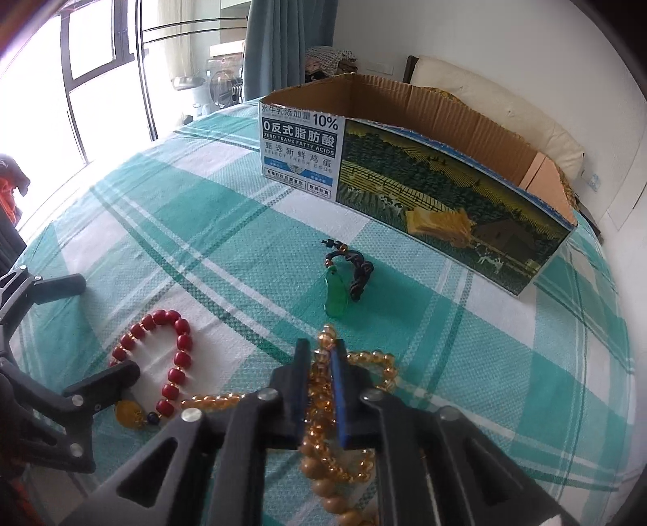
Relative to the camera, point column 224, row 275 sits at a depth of 16.0 cm.
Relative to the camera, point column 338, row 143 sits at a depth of 16.7 cm.
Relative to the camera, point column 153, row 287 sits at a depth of 14.9 cm.
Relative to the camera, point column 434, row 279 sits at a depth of 17.3 cm.
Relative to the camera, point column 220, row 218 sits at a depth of 19.2 cm.
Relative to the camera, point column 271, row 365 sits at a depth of 12.8 cm.
